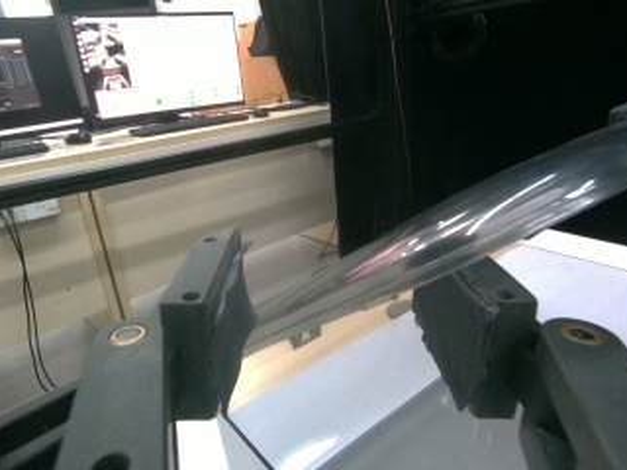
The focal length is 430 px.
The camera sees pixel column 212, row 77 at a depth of 5.4 feet.
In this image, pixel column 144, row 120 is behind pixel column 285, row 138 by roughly 1.2 feet.
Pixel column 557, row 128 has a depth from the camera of 3.9 feet.
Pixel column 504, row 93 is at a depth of 4.2 feet.
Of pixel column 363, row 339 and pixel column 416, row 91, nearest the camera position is pixel column 363, row 339.
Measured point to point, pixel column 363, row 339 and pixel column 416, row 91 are 3.8 feet apart.
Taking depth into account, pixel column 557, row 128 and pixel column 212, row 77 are 4.0 feet apart.
